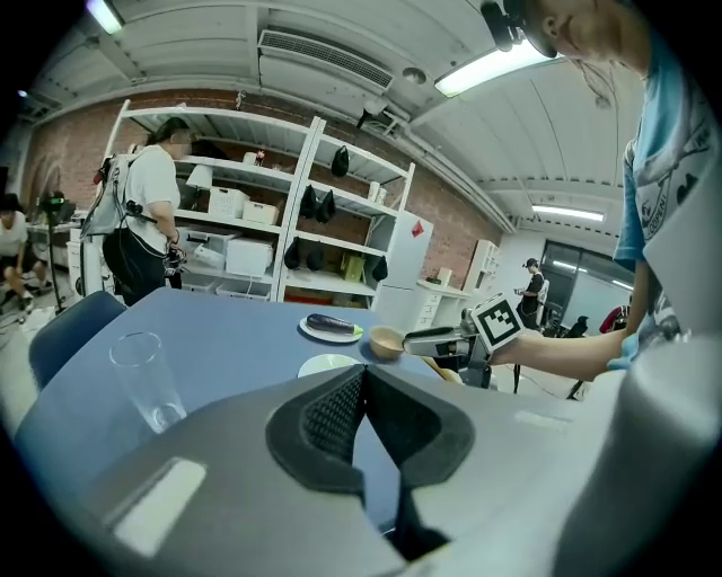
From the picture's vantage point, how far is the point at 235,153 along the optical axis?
125.6 cm

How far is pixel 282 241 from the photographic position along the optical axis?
48.60 inches

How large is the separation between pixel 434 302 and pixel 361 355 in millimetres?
2218

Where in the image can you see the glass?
(146, 378)

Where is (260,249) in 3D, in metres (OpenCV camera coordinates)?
(-0.768, -0.256, 1.137)

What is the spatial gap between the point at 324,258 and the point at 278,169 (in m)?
1.08

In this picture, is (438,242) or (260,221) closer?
(260,221)

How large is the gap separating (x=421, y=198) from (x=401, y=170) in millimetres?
1089

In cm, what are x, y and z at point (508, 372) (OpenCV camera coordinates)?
(201.2, 123.7, 179.9)

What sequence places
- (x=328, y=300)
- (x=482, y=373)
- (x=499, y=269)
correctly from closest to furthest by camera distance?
(x=482, y=373), (x=328, y=300), (x=499, y=269)

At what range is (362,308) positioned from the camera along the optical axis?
201.4cm

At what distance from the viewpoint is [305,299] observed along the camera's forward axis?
201.5 cm

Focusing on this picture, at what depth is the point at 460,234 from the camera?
9.641 ft

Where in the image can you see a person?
(141, 225)

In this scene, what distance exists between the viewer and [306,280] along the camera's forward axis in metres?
1.49

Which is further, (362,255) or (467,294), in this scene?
(467,294)

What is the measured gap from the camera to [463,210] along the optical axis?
2.80 m

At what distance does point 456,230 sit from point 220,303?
3.41 metres

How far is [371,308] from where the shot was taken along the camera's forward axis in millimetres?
1817
